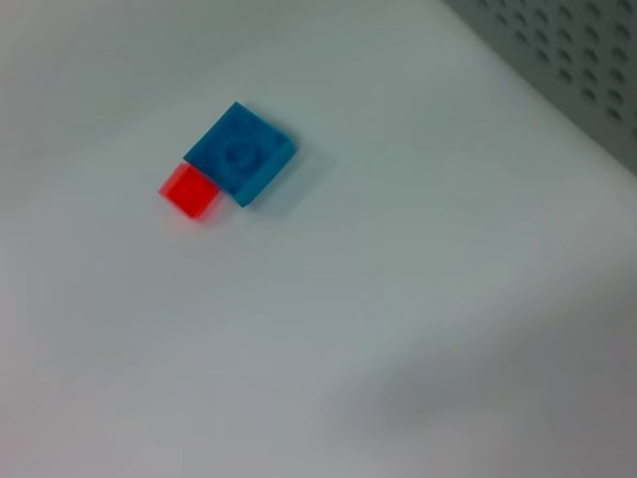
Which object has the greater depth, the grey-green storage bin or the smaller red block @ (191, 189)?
smaller red block

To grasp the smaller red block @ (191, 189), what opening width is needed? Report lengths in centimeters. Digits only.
1.9

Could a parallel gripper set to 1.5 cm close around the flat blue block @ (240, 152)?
No

